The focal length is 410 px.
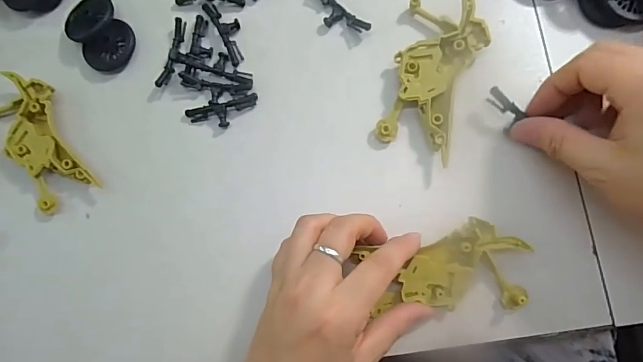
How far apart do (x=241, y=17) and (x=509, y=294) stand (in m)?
0.243

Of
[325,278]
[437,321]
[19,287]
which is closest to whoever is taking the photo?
[325,278]

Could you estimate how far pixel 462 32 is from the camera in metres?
0.262

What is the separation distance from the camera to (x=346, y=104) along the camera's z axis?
0.274 metres

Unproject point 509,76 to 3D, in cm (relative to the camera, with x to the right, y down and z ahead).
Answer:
(11.6, -6.4, 26.5)

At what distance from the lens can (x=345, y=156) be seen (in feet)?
0.875

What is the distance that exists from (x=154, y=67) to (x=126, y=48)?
25mm

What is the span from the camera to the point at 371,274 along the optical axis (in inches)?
8.07

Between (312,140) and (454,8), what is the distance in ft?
0.405

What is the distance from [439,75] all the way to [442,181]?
6.5cm

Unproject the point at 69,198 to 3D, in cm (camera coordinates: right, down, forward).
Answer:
(-17.3, 1.3, 28.0)

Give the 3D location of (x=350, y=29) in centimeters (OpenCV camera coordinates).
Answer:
(1.9, -9.9, 27.9)

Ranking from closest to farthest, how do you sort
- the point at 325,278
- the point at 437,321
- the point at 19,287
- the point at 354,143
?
1. the point at 325,278
2. the point at 437,321
3. the point at 354,143
4. the point at 19,287

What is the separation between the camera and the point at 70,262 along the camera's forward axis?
0.341 m

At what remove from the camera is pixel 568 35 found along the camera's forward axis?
0.872ft

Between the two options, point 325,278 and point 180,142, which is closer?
point 325,278

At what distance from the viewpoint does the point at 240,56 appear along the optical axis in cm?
28.3

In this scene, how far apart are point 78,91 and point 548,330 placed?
34.1 centimetres

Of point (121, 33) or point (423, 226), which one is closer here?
point (423, 226)

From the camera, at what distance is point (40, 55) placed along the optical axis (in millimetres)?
300

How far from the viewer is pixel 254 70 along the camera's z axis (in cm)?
28.1

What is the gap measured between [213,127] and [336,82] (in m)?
0.087

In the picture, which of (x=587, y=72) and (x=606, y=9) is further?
(x=606, y=9)
